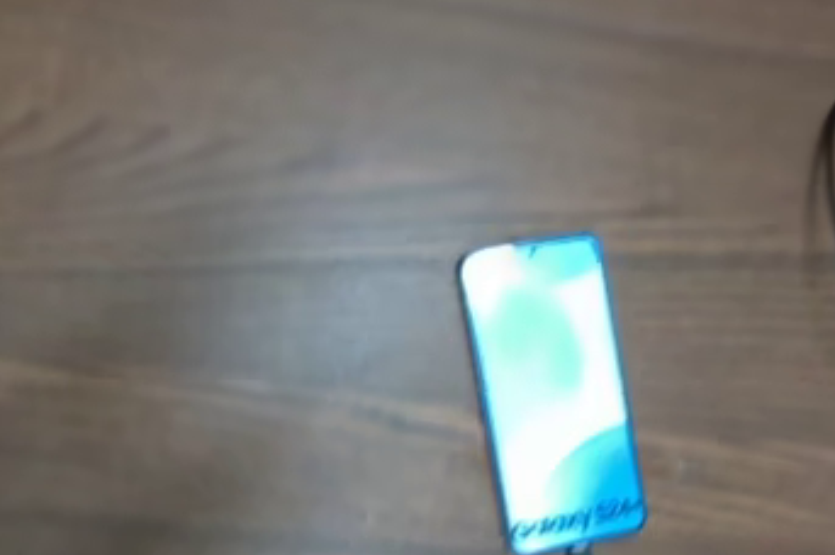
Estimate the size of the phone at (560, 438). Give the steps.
True size ≈ 15.8 cm
Edges: (527, 242), (579, 545)
Size in the image = √((579 − 527)² + (545 − 242)²) = 307 px
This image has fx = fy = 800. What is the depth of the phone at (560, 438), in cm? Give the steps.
Distance from the camera = focal length × true size ÷ size in the image = 800 × 15.8 ÷ 307 = 41.2 cm
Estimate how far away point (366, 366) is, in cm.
40.2
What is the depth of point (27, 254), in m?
0.38
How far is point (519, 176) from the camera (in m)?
0.41
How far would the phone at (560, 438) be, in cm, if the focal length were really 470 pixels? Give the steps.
Distance from the camera = focal length × true size ÷ size in the image = 470 × 15.8 ÷ 307 = 24.2 cm
